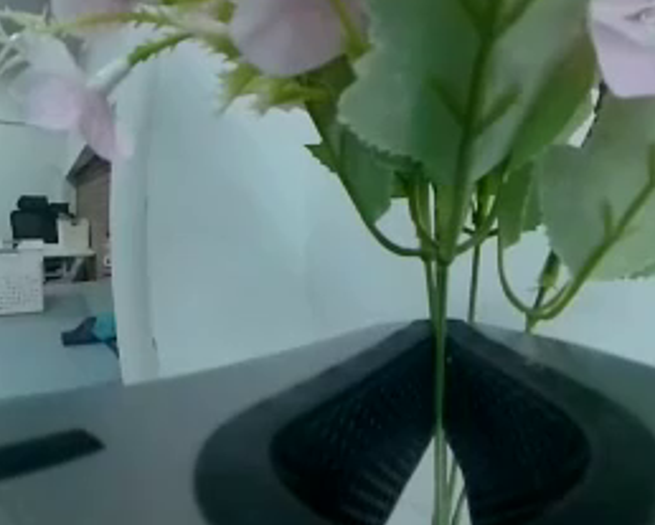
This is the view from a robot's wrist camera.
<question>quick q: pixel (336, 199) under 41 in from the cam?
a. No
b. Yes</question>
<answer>b</answer>
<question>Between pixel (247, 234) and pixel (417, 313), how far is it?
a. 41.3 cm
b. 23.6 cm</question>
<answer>b</answer>
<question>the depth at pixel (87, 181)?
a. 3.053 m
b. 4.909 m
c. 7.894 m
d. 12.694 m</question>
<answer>a</answer>
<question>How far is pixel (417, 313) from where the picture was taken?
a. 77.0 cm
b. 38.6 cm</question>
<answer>b</answer>
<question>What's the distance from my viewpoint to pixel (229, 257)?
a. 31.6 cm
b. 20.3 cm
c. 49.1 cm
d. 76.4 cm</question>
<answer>c</answer>
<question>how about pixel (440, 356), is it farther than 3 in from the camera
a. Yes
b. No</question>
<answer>a</answer>
